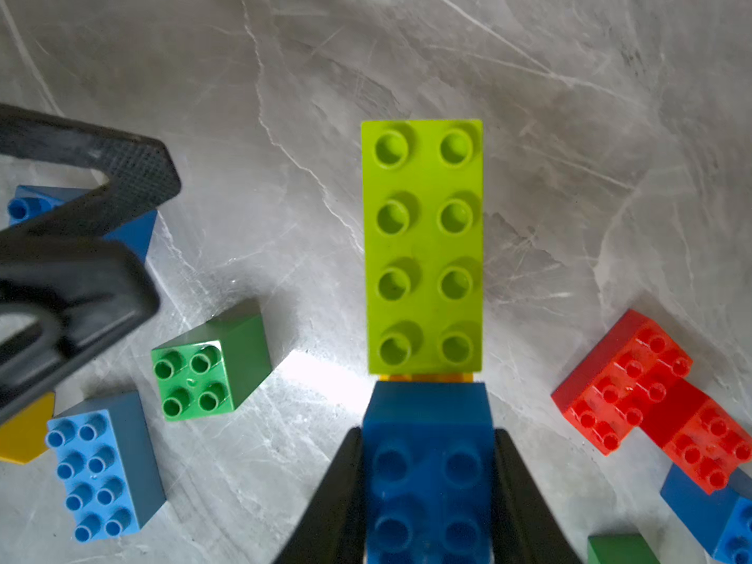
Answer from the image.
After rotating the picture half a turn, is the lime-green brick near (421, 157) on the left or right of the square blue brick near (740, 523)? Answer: right
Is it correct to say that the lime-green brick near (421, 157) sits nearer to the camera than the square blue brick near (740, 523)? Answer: yes
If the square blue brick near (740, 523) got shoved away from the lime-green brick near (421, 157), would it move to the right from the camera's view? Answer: yes
